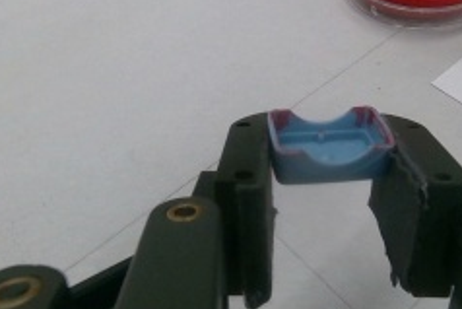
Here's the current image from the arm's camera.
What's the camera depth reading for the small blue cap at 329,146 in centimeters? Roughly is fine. 8
